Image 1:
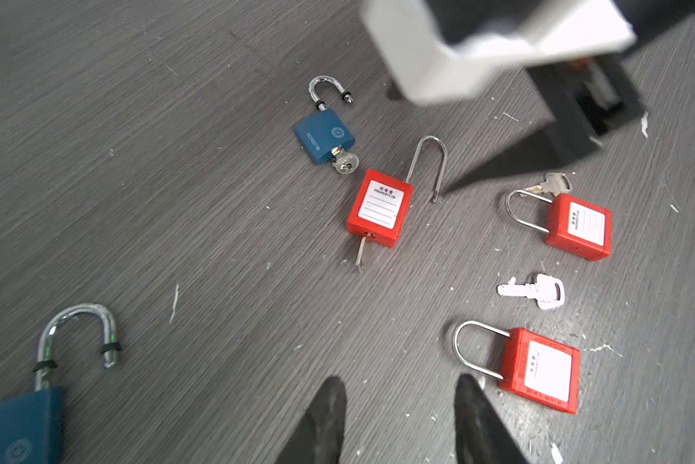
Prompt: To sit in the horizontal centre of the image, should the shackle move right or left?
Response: Right.

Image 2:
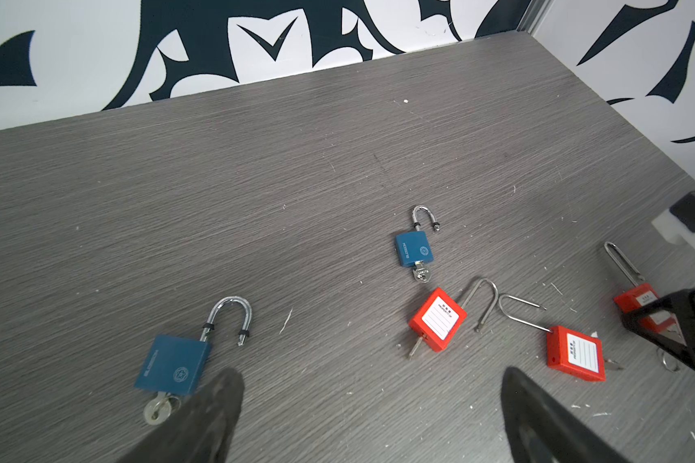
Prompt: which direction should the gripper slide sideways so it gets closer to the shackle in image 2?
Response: Left.

